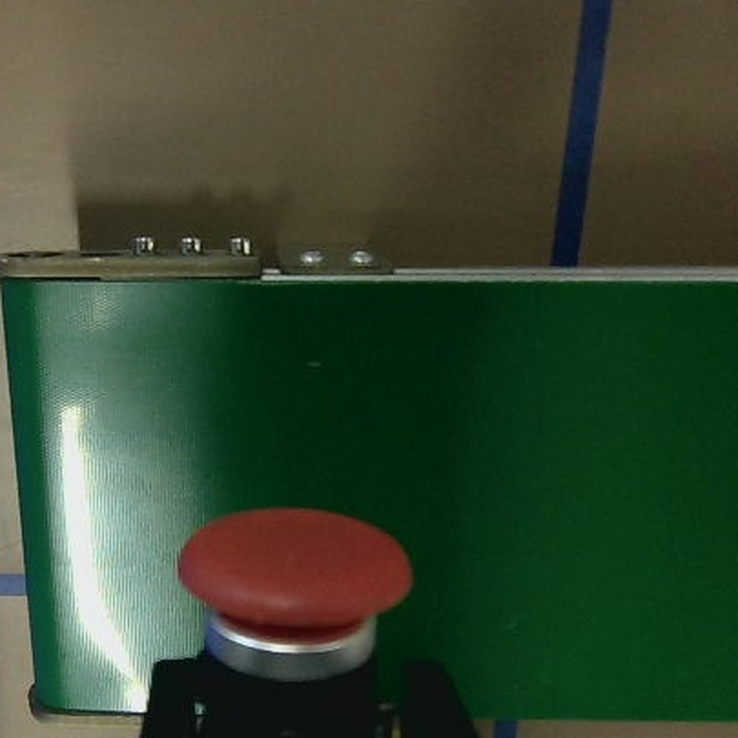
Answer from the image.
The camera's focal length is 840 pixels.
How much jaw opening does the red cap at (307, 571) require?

Width-wise, the red cap at (307, 571) comes in at 3.9 cm.

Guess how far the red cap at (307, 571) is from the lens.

The camera sees the red cap at (307, 571) at a depth of 13.8 cm.

